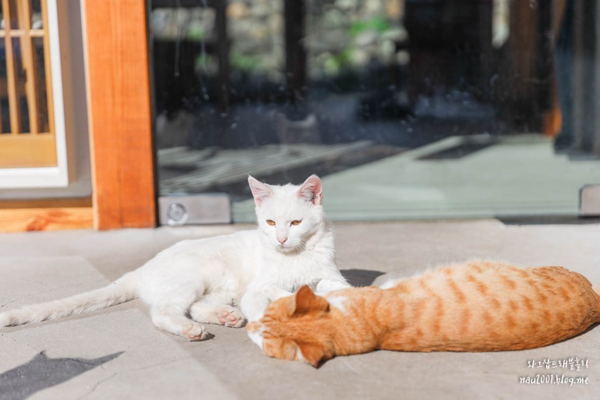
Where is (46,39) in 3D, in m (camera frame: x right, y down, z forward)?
(-1.70, -1.08, 4.27)

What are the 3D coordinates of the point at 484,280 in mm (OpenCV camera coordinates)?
(712, 311, 2465)

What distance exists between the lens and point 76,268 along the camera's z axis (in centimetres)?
368

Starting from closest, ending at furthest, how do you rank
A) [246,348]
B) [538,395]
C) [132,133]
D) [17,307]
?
[538,395] → [246,348] → [17,307] → [132,133]

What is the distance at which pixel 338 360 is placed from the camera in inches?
92.3

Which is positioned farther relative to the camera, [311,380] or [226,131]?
[226,131]

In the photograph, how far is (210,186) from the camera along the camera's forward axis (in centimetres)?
494

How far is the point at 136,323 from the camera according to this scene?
279 cm

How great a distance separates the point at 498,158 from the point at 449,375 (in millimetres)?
3280

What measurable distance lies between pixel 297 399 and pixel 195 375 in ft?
1.36

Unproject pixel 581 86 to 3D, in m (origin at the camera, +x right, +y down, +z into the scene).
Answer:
(2.21, -0.90, 5.02)

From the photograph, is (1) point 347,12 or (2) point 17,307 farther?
(1) point 347,12

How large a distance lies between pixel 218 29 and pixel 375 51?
1229 millimetres

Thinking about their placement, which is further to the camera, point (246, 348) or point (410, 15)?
point (410, 15)

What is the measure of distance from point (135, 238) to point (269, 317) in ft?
7.17

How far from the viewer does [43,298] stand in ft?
10.3

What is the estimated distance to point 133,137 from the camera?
4.44m

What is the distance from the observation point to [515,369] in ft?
7.42

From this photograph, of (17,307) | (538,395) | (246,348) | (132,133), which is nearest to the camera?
(538,395)

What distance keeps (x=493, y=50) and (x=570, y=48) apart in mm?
598

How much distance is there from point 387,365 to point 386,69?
3210 mm

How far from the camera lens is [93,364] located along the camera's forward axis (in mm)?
2385

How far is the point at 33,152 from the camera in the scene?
438 cm
